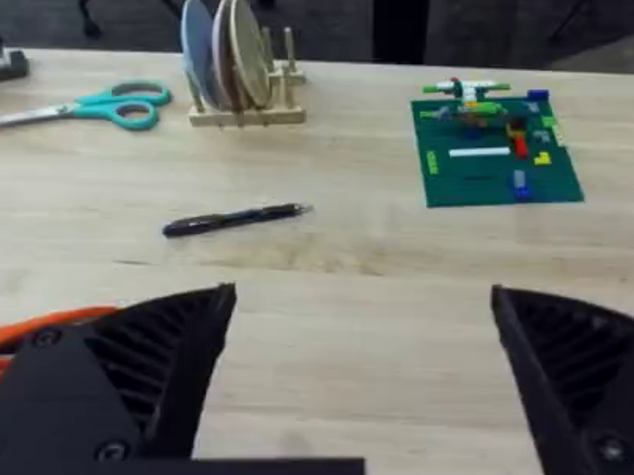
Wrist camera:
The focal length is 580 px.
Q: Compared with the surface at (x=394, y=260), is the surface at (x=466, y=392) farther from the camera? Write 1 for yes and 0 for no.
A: 0
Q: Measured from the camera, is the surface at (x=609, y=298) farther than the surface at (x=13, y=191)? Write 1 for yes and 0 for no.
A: 0
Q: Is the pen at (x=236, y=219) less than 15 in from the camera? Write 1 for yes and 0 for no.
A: 0
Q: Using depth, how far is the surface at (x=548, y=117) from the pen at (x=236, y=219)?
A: 14.5 in
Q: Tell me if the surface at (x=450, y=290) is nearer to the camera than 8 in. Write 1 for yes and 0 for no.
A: 0
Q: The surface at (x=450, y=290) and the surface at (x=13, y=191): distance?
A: 18.0 in
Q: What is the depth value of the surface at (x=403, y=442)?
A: 17.3 in
